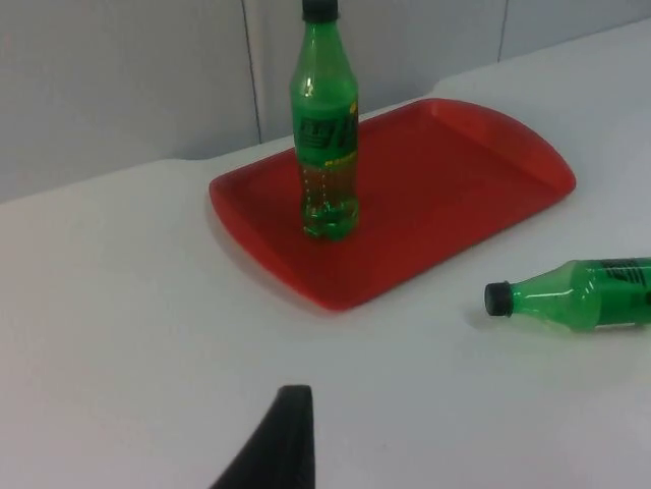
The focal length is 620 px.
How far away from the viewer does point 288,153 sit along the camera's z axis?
0.758 meters

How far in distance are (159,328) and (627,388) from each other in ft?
1.312

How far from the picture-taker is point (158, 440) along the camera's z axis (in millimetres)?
478

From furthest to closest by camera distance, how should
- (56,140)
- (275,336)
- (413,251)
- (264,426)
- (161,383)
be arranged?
(56,140), (413,251), (275,336), (161,383), (264,426)

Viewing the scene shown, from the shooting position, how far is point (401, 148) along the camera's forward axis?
78.2 centimetres

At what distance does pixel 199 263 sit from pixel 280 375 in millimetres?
168

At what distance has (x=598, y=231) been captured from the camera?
2.148 feet

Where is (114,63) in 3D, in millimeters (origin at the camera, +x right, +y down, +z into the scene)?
(-233, -209, 682)

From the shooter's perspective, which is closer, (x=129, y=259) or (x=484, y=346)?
(x=484, y=346)

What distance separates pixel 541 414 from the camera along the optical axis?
1.612ft

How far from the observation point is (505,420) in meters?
0.487

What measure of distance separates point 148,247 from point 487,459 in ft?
1.286

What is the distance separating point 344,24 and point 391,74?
0.114 metres

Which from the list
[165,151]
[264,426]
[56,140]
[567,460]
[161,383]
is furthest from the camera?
[165,151]

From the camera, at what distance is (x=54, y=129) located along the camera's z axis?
691 millimetres

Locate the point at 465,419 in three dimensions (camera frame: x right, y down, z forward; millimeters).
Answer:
(106, 127, 488)

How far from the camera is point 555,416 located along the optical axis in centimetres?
48.9

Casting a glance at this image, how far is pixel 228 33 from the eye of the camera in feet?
2.383

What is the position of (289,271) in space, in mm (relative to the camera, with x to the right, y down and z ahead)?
(-38, 14, 587)

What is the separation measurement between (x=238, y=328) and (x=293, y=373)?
72mm

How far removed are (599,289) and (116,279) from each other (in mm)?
441

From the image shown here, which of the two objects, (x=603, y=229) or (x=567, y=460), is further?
(x=603, y=229)
